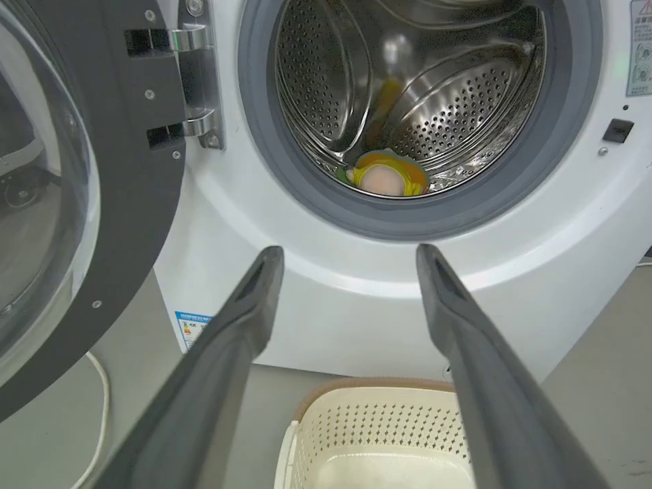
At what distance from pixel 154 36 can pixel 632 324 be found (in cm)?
105.2

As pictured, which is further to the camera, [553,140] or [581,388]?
[581,388]

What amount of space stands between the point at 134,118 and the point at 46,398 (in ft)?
1.761

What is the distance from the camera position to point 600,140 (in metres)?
0.303

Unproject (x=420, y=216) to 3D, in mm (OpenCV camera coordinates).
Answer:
(116, -34, 408)

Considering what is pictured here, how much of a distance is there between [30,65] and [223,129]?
164 mm

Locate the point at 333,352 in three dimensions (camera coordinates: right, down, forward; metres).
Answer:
(0.010, 0.175, 0.540)

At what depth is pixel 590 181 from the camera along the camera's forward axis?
1.077 feet

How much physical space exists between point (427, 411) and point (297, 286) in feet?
0.831

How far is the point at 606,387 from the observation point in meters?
0.600

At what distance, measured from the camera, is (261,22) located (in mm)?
295

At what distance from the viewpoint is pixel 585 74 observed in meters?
0.270

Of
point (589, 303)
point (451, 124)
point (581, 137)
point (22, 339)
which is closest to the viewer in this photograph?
point (22, 339)

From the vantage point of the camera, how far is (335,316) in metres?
0.485

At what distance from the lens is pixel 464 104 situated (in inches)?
26.02

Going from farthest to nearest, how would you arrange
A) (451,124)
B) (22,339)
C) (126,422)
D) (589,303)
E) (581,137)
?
1. (451,124)
2. (126,422)
3. (589,303)
4. (581,137)
5. (22,339)

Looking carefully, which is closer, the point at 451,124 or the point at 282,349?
the point at 282,349

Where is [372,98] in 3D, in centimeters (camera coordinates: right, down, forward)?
(9.5, -30.8, 68.3)

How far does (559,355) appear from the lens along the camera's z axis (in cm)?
47.1

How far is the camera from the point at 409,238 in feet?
1.334

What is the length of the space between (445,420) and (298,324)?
252 mm

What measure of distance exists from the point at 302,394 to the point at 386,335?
0.191 metres

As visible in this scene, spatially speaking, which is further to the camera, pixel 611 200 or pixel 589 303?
pixel 589 303
